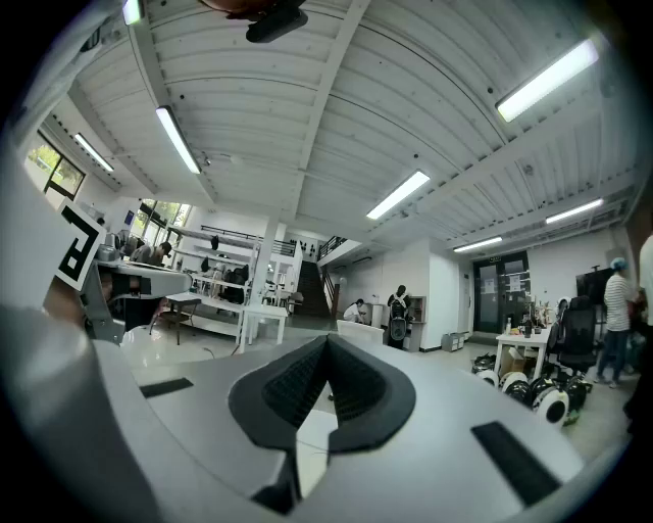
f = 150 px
Is point (218,204) in front of point (392,183), as seen from the camera?
no

How far is point (253,212) from me, looking through this camera, in m?
around 3.14 m

Distance of point (392,183) relative to point (253,212), in m?
around 2.85 m

Can you measure point (435,312) to point (218,204), in m?
around 5.59 m

Say whether point (435,312) is located less than 1 m from the camera that shot this.
no

please estimate depth for point (438,317)
Measure in m.
around 3.14 m

How far back from the lens is point (450,328), in m?
around 3.23 m

Let me check the distance from point (413,325) to point (450,328). Measure in m.
around 1.34 m

